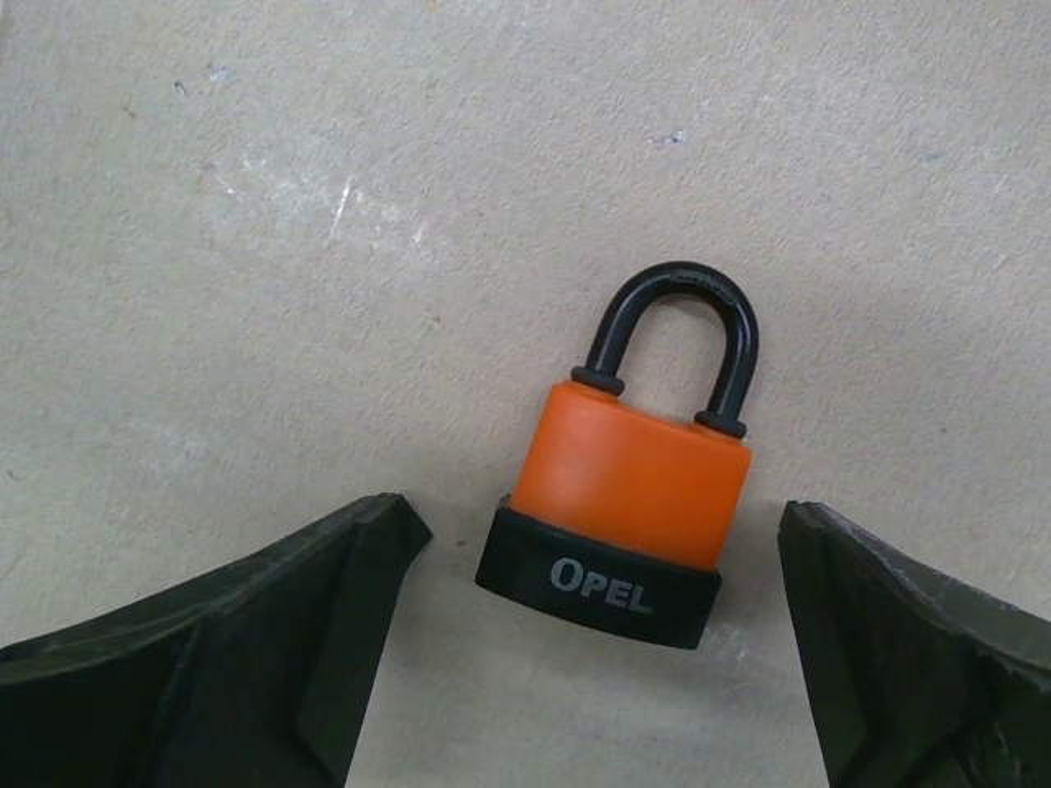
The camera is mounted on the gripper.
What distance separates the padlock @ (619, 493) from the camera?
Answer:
The camera is 13.3 cm from the padlock @ (619, 493).
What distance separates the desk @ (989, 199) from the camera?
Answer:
The camera is 14.9 cm from the desk @ (989, 199).
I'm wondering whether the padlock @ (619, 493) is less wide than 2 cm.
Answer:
nope
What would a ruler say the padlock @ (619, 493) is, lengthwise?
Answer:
Estimated 7.2 cm.
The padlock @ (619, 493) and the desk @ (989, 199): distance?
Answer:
10.0 cm
